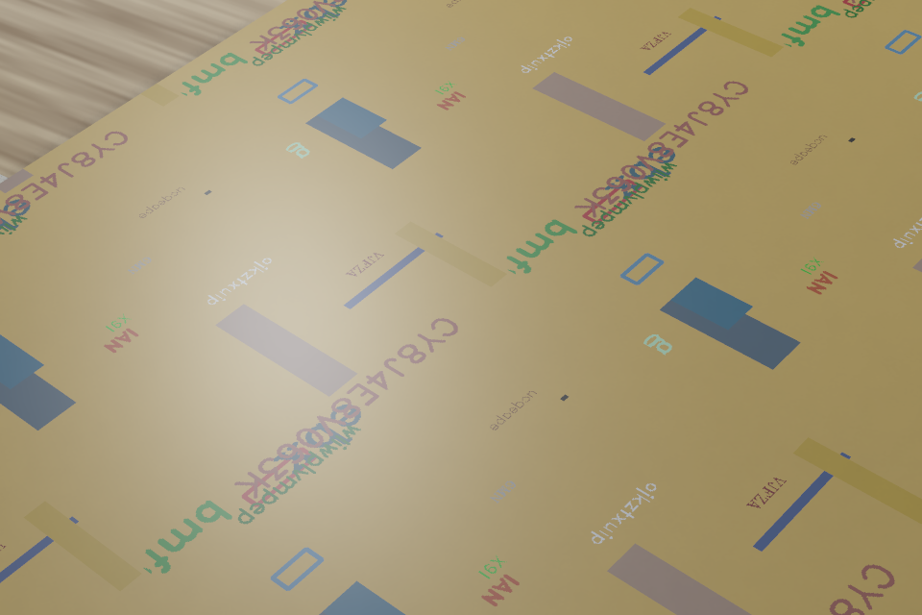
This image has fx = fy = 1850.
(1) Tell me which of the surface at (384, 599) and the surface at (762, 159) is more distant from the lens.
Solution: the surface at (762, 159)
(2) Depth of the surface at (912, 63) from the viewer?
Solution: ~374 mm
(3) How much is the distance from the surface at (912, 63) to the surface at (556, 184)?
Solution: ~81 mm
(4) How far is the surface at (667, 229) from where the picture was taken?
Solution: ~341 mm
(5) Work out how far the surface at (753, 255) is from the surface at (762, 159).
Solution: ~28 mm
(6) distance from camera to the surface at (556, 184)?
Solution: ~352 mm
